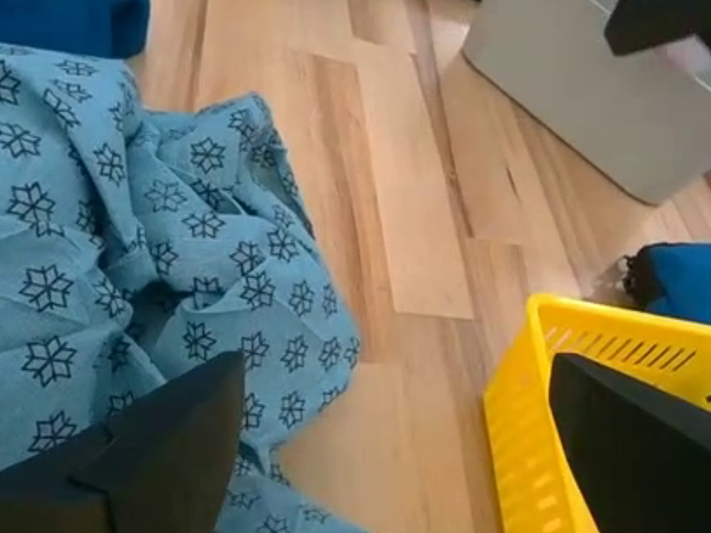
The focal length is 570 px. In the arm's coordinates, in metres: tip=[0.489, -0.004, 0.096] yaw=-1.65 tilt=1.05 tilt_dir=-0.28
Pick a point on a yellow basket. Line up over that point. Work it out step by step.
Yellow basket: at (692, 359)
Going straight down, the gripper lands at: (300, 493)
Gap right in the image: about 0.160 m
Gap up in the image: about 0.065 m
Image right, in the arm's axes = (cos(yaw), sin(yaw)) = (cos(-1.65), sin(-1.65)) = (-0.079, -0.997)
Image up, in the arm's axes = (-sin(yaw), cos(yaw)) = (0.997, -0.079)
Move = gap right * image right + gap up * image up = 0.160 * (-0.079, -0.997) + 0.065 * (0.997, -0.079) = (0.052, -0.165) m
New position = tip + move = (0.489, -0.004) + (0.052, -0.165) = (0.541, -0.169) m
Length of the move = sqrt(0.052^2 + (-0.165)^2) = 0.173 m
Lined up before the move (within 0.02 m)? 0.173 >= 0.02, so no
